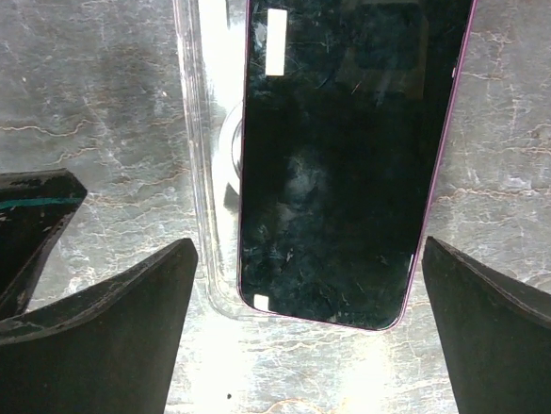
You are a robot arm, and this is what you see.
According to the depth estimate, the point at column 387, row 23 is 132 mm from the camera.
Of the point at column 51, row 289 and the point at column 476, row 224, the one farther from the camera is the point at column 51, row 289.
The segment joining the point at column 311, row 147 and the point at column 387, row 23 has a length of 49 mm.
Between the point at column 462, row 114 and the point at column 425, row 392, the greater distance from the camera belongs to the point at column 425, row 392.
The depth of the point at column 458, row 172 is 157 mm.
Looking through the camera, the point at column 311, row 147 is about 148 mm away.
